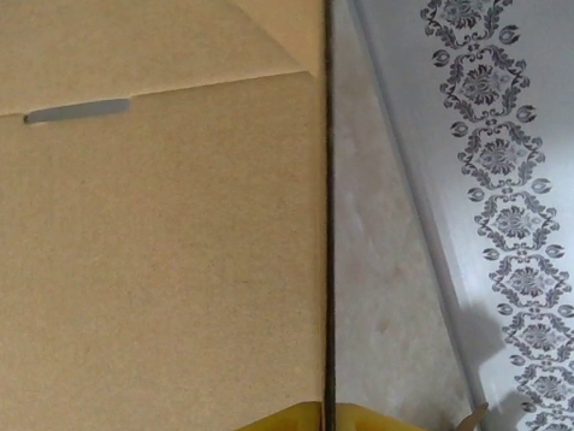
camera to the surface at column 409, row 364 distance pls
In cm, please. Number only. 39.1
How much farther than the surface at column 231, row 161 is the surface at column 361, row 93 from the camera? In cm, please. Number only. 24.2
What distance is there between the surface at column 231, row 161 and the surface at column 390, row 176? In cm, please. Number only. 27.8
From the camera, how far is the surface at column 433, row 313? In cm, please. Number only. 42.3
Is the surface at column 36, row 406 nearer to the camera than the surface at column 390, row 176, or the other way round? surface at column 36, row 406
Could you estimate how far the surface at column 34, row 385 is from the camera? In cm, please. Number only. 14.2
